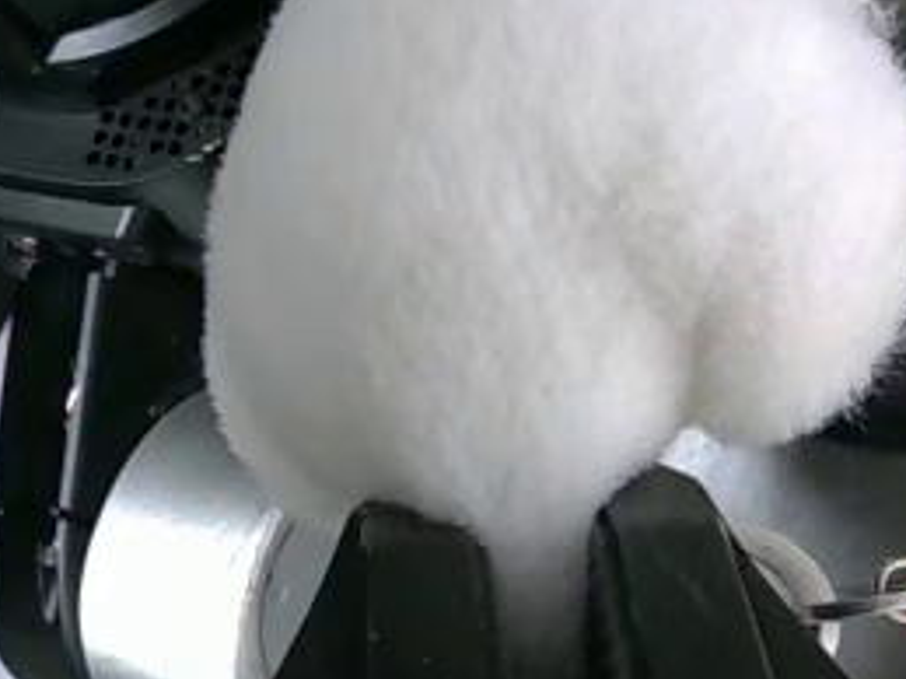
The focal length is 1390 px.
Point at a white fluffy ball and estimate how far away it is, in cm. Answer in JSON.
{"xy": [578, 187], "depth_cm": 8.1}
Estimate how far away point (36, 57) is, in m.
0.211
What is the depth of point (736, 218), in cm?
8.0
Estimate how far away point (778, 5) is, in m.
0.080
